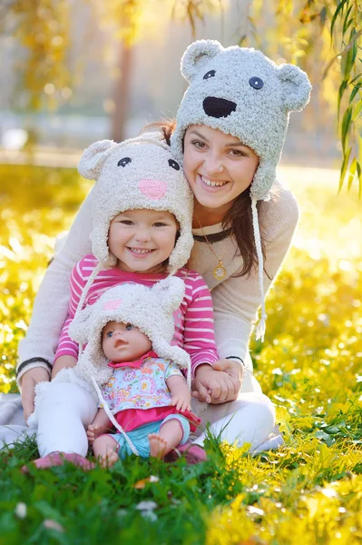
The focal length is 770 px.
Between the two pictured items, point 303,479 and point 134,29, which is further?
point 134,29

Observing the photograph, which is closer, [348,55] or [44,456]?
[44,456]

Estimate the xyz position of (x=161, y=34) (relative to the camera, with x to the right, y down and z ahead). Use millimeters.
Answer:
(-375, -4473, 14406)

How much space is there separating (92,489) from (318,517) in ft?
2.25

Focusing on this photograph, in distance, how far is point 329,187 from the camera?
1523 cm

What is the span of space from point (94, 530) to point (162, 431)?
2.62 ft

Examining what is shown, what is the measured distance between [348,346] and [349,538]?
7.60 ft

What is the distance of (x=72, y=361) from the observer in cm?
309

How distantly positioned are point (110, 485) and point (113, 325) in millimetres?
697

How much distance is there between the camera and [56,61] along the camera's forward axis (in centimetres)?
998

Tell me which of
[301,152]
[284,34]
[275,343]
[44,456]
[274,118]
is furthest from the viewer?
[301,152]

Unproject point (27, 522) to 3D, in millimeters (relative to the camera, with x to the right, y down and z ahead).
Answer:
(-403, 656, 2014)

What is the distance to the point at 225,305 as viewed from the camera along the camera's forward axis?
3469mm

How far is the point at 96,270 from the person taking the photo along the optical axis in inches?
121

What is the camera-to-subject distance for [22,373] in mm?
3139

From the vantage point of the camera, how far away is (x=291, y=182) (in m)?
15.5

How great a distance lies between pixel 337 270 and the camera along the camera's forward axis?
247 inches

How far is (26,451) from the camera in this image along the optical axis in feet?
8.77

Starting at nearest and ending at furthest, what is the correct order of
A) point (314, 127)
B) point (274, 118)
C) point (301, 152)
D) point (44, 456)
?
point (44, 456)
point (274, 118)
point (314, 127)
point (301, 152)

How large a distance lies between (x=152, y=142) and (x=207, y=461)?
1337 millimetres

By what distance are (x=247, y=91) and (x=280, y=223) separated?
0.68 m

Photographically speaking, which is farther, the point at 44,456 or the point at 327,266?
the point at 327,266

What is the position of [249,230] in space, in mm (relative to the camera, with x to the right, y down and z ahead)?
(296, -181, 3297)
